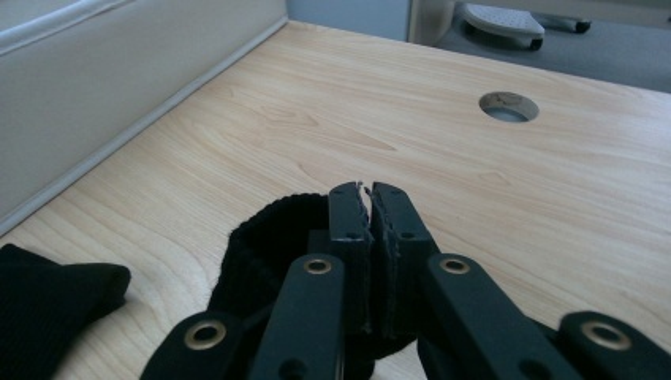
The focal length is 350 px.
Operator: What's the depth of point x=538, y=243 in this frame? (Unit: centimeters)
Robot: 20 cm.
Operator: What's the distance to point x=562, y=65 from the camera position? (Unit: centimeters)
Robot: 142 cm.
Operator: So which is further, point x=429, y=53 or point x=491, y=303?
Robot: Point x=429, y=53.
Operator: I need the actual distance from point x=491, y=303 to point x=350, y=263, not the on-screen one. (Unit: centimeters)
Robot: 3 cm.
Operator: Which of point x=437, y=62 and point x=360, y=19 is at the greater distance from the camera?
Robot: Point x=360, y=19.
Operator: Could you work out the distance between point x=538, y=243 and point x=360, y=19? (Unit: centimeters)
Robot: 135 cm.
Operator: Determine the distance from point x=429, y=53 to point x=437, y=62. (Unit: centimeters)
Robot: 2 cm.
